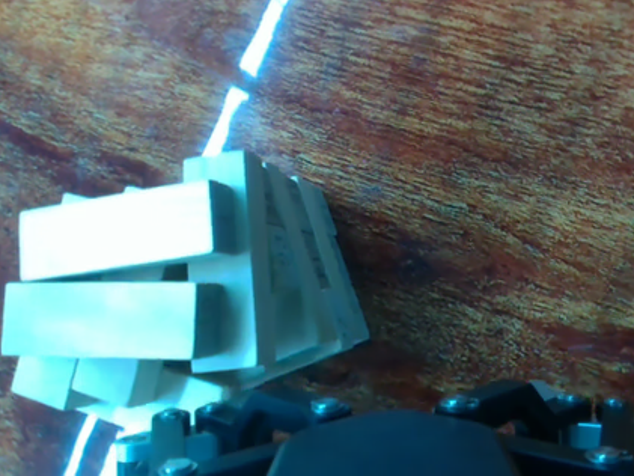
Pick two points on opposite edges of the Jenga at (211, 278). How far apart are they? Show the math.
Actual span ~ 13.1 cm
Edge pixels: (1, 339), (336, 242)
Span in the image = sqrt((336 - 1)**2 + (339 - 242)**2) = 349 px
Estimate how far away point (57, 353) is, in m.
0.23
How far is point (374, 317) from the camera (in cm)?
30.9
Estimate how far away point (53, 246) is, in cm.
23.7
